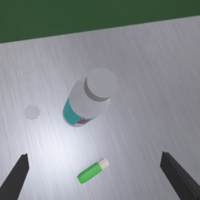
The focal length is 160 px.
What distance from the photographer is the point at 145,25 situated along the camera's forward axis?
0.388 m

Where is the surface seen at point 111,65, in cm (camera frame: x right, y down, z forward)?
(2.1, -6.9, 32.8)

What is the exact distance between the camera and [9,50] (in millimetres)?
271

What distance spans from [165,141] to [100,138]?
12.4 cm

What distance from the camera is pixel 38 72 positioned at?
0.277m

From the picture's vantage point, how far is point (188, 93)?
36.6cm

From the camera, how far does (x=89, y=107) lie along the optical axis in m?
0.171

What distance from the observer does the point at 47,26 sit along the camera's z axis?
1.085m

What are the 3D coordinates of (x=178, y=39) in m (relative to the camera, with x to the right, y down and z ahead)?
(0.183, -0.144, 0.407)

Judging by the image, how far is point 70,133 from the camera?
10.48 inches

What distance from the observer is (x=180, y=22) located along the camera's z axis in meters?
0.426

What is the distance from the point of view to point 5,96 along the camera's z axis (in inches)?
9.78

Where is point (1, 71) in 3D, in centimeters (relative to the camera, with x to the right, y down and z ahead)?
(-16.6, -4.7, 25.7)
